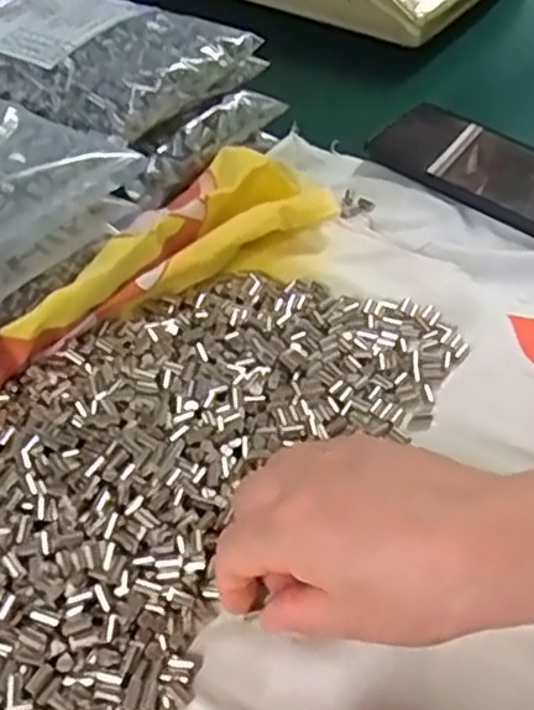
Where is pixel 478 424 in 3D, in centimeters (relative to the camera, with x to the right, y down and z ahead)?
(10.6, 3.5, 38.1)

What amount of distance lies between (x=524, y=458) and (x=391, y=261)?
0.147 m

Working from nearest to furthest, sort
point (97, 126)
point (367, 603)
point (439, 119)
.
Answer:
1. point (367, 603)
2. point (97, 126)
3. point (439, 119)

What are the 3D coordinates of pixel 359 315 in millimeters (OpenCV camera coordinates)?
(52, -22, 429)

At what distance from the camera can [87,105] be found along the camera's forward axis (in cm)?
42.6

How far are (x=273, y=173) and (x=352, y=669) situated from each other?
11.25 inches

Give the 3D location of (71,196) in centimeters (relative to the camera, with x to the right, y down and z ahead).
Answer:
(-9.5, -7.7, 38.1)

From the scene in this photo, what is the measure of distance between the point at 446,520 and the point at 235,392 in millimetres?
151

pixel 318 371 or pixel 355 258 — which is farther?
pixel 355 258

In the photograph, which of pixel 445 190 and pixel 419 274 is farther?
pixel 445 190

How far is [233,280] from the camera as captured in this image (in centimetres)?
44.7

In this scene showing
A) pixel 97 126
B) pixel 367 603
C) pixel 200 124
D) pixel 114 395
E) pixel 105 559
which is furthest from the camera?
pixel 200 124

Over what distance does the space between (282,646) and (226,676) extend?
0.95 inches

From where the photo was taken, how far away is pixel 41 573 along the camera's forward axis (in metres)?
0.319

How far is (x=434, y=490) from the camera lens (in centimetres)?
26.3

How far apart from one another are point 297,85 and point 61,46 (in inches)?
11.18

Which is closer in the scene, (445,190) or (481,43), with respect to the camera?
(445,190)

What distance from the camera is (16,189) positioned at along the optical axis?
36.5 cm

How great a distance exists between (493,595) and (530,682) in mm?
70

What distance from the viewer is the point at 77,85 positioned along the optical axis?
1.422 ft

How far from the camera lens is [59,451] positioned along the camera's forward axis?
1.166 feet

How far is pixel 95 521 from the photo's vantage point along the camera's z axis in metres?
0.333

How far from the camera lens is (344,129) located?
69.5 cm
